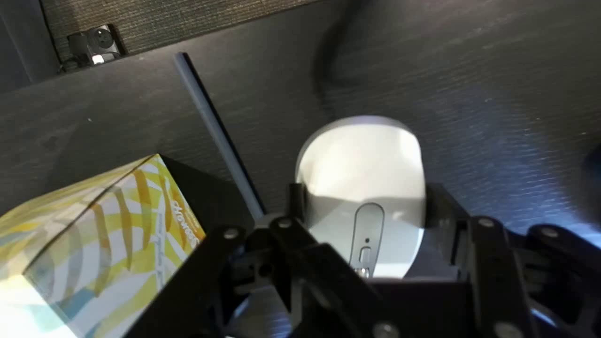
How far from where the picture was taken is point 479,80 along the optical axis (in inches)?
8.64

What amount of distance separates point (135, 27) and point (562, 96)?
3.389 ft

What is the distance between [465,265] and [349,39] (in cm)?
14.8

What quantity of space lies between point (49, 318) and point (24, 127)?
16.6 centimetres

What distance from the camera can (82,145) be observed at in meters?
0.246

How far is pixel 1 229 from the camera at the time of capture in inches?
7.59

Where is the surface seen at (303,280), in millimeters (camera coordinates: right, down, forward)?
(0, 30, 94)

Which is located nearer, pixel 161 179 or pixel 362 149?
pixel 362 149

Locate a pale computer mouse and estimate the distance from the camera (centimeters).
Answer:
(361, 160), 14.5 centimeters

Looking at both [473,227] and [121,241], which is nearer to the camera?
[473,227]

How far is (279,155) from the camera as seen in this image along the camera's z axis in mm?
244

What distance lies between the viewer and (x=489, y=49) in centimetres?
21.2

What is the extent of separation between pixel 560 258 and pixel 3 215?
33.1 centimetres

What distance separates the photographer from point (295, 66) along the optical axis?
0.720ft

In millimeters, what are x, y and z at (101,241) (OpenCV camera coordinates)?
(-99, 35, 171)

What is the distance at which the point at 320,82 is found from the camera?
0.223 metres

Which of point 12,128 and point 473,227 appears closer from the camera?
point 473,227

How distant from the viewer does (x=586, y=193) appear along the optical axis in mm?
249

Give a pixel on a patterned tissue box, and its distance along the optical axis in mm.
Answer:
[131,239], 191 mm
